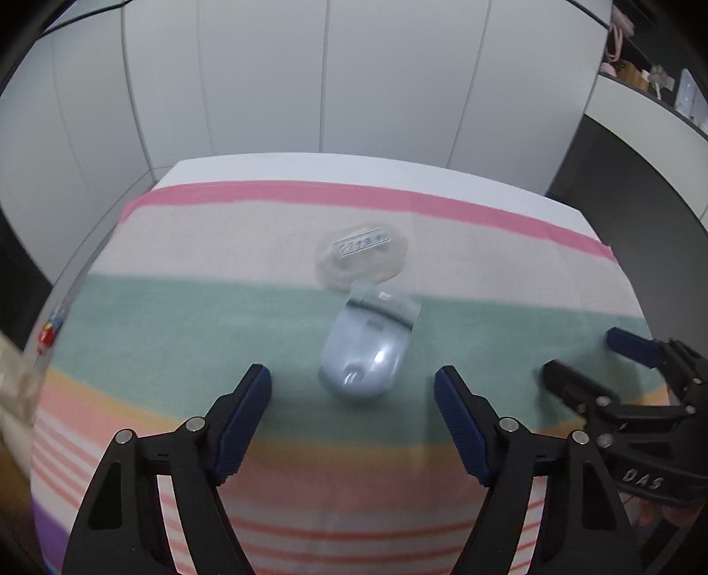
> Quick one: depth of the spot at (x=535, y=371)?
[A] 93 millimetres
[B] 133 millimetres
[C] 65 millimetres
B
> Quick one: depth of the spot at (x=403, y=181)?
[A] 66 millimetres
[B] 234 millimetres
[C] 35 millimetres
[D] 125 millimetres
B
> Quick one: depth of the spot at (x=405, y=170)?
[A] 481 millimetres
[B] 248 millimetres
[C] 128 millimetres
B
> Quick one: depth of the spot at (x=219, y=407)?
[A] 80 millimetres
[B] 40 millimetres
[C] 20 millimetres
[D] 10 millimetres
A
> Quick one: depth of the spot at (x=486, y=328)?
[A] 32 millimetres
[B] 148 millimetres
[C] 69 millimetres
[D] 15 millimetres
B
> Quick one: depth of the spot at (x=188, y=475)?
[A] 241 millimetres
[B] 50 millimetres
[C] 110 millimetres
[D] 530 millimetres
B
